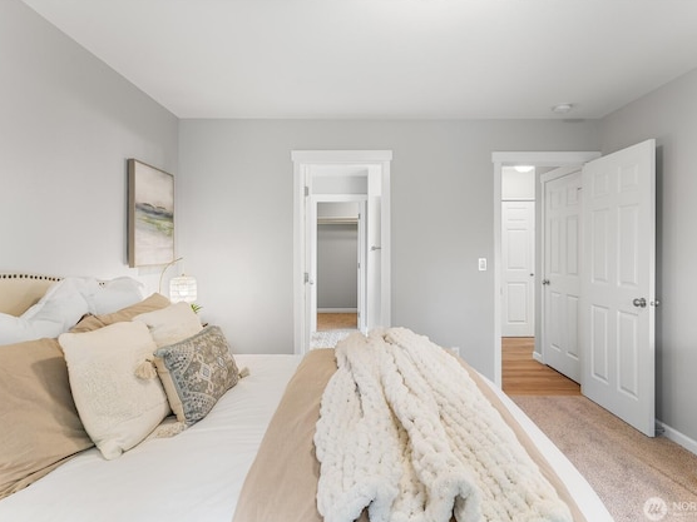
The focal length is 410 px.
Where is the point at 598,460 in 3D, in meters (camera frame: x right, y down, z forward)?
(1.52, 1.21, 2.45)

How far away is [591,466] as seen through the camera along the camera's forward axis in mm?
2377

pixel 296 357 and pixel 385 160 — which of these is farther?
pixel 385 160

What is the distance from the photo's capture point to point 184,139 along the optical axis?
3.59 m

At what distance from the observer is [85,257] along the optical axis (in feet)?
7.66

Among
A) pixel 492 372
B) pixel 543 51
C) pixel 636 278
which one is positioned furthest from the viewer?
pixel 492 372

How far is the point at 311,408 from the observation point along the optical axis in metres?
1.46

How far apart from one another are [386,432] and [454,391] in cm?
35

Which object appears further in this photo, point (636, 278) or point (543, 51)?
point (636, 278)

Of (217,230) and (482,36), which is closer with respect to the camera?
(482,36)

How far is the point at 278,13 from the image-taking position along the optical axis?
77.4 inches

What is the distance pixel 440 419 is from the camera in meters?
1.27

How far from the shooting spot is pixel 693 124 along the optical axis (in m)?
2.54

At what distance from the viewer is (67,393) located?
1.34 m

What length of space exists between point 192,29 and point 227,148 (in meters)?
1.51

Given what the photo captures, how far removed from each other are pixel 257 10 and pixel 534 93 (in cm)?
206

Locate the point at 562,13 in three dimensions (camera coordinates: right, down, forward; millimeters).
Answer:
(1035, -1202, 1942)

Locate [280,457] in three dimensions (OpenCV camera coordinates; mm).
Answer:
(-195, 564, 1173)

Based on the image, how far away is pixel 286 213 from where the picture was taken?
361 cm

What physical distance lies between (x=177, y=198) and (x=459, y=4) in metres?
2.72

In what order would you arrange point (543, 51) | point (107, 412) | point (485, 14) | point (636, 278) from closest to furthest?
point (107, 412) < point (485, 14) < point (543, 51) < point (636, 278)

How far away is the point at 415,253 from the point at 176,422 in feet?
8.26

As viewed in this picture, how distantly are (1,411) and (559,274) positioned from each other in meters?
4.42
